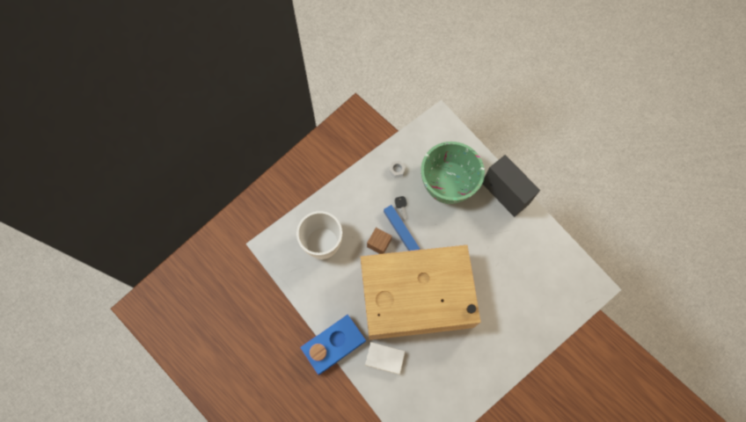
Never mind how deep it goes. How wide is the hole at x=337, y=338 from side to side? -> 0.025 m.
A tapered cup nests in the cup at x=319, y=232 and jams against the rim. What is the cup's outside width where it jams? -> 0.067 m.
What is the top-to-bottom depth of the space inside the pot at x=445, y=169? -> 0.052 m.
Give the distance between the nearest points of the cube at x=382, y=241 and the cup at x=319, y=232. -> 0.042 m.
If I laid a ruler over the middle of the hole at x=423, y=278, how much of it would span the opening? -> 0.019 m.
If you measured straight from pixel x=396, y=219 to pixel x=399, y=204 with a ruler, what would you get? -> 0.034 m.
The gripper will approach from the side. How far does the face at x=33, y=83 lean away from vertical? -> 0°.
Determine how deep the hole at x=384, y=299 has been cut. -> 0.005 m.
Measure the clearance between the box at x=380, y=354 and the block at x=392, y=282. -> 0.005 m.
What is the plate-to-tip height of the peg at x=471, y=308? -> 0.009 m.
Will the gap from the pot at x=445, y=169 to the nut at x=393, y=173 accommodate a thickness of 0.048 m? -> No.
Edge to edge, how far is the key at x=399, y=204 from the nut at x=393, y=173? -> 0.037 m.
